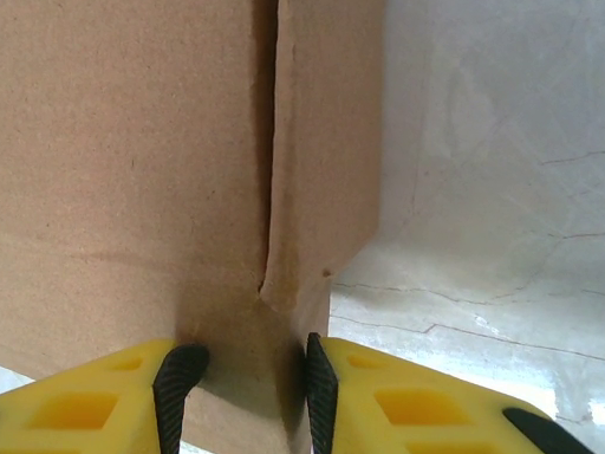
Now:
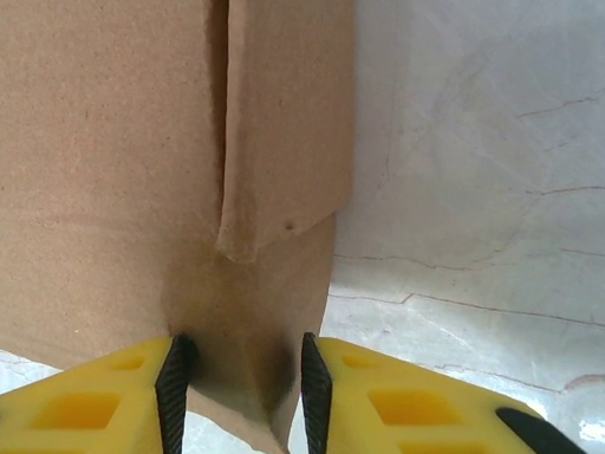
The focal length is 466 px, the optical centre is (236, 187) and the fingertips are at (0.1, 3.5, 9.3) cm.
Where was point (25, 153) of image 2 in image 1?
[71, 194]
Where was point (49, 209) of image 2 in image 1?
[93, 247]
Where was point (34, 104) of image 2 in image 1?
[81, 150]
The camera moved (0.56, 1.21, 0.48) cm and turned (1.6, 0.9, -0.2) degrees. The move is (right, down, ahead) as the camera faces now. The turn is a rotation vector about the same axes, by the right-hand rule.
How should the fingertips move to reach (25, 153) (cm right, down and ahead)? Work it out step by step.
Same point in image 1: (71, 194)
Lens distortion: small
With the camera's turn undone = (71, 194) rotated by (-1.6, -0.9, 0.2) degrees = (63, 207)
Disparity in y = 207 - 153 = 54 px
Pixels from centre = 207 - 187 = 20 px
Depth = (focal length × move down - pixels from centre × move ahead) / disparity = (466 × 1.21 - 20 × 0.48) / 54 = (563.86 - 9.6) / 54 = 554.26 / 54 = 10.3 cm
Right of the camera = (x - centre x) × depth / focal length = (25 - 236) × 10.3 / 466 = -4.7 cm
Down from the camera = (y - centre y) × depth / focal length = (153 - 187) × 10.3 / 466 = -0.8 cm
From the fingertips = (right, down, depth) - fingertips = (-4.7, -0.8, 10.3) - (0.1, 3.5, 9.3) = (-4.8, -4.3, 1.0) cm
Is that point where the fingertips would close? no
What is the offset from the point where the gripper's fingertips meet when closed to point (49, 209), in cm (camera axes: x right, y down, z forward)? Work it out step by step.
Same point in image 1: (93, 247)
Lens distortion: small
With the camera's turn undone = (93, 247) rotated by (-1.6, -0.9, 0.2) degrees = (84, 260)
Disparity in y = 260 - 209 = 51 px
Pixels from centre = 260 - 187 = 73 px
Depth = (focal length × move down - pixels from centre × move ahead) / disparity = (466 × 1.21 - 73 × 0.48) / 51 = (563.86 - 35.04) / 51 = 528.82 / 51 = 10.4 cm
Right of the camera = (x - centre x) × depth / focal length = (49 - 236) × 10.4 / 466 = -4.2 cm
Down from the camera = (y - centre y) × depth / focal length = (209 - 187) × 10.4 / 466 = 0.5 cm
From the fingertips = (right, down, depth) - fingertips = (-4.2, 0.5, 10.4) - (0.1, 3.5, 9.3) = (-4.3, -3.0, 1.1) cm
Is that point where the fingertips would close? no
